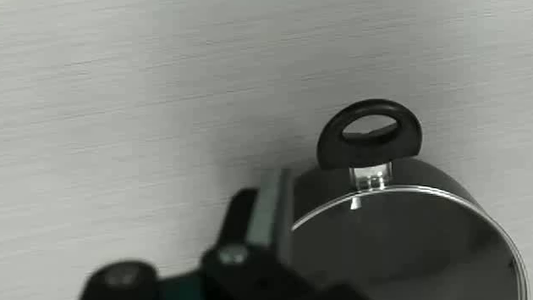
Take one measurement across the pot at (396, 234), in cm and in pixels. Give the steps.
True size ~ 21.4 cm
Edge pixels: (307, 171), (524, 269)
Size in pixels = sqrt((524 - 307)**2 + (269 - 171)**2) = 238 px
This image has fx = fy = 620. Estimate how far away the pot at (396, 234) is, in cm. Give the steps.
Depth = focal length * true size / size in pixels = 620 * 21.4 / 238 = 55.7 cm
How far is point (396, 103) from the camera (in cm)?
53.6
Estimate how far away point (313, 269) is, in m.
0.597
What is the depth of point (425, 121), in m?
0.601
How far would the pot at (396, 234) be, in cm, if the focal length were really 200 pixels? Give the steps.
Depth = focal length * true size / size in pixels = 200 * 21.4 / 238 = 18.0 cm
